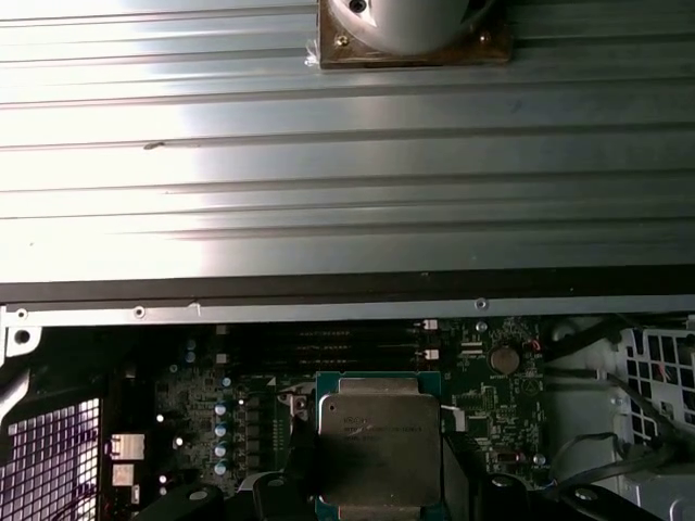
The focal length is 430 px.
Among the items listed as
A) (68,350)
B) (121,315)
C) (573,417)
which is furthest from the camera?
(573,417)

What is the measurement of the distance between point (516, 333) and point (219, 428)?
0.740 ft

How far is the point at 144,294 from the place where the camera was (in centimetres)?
17.2

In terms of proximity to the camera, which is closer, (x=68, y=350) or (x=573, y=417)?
(x=68, y=350)

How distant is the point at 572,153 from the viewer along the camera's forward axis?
13.22 inches

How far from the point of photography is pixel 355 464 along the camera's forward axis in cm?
13.7

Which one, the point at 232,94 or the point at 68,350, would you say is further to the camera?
the point at 232,94

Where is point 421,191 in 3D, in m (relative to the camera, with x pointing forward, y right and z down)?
(0.336, 0.058, -0.059)

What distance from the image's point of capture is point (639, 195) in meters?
0.330

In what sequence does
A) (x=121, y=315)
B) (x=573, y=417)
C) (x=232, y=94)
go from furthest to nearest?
(x=232, y=94), (x=573, y=417), (x=121, y=315)

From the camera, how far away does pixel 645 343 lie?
29.2 centimetres

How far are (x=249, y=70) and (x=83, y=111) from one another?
145 millimetres

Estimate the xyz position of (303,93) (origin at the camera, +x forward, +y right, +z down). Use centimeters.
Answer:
(34.8, -3.6, -14.0)

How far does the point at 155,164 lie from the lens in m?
0.347

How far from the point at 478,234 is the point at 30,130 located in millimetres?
383

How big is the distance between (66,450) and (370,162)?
0.921 feet

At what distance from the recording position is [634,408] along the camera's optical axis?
0.999 ft

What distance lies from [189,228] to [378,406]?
0.832ft

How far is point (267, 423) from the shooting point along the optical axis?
1.020 ft

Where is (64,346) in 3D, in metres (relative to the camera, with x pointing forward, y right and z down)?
(0.208, -0.138, 0.039)

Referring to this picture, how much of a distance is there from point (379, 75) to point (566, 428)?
312 millimetres

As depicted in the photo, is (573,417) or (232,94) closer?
(573,417)

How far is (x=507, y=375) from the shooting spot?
1.005 feet
